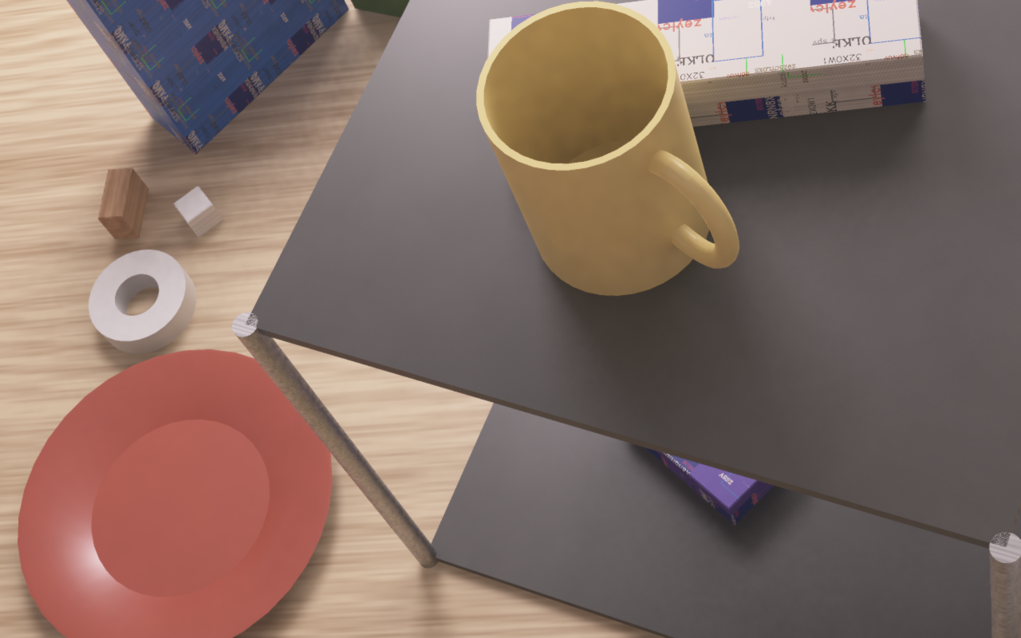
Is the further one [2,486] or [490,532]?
[2,486]

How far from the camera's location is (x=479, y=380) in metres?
0.798

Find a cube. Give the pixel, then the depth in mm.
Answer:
[198,211], 1245 mm

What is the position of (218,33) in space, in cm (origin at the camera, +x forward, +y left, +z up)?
(124.2, 19.9, 19.4)

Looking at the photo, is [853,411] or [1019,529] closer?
[853,411]

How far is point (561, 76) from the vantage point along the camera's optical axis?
30.92 inches

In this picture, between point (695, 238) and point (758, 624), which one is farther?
point (758, 624)

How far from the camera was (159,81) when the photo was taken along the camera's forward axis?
1228 mm

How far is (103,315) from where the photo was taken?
1.226 meters

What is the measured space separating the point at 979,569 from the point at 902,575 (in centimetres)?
4.2

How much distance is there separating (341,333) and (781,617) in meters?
0.348

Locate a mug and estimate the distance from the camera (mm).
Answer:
(589, 111), 812 mm

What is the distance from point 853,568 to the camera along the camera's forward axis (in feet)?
3.392

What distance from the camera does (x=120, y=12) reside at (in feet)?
3.829

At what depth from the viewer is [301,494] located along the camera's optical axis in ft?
3.722

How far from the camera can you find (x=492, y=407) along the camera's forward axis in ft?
3.730

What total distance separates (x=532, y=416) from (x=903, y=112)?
1.270 ft

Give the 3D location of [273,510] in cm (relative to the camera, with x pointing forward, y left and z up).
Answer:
(114.1, 14.8, -12.0)

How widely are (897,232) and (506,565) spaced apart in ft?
1.287
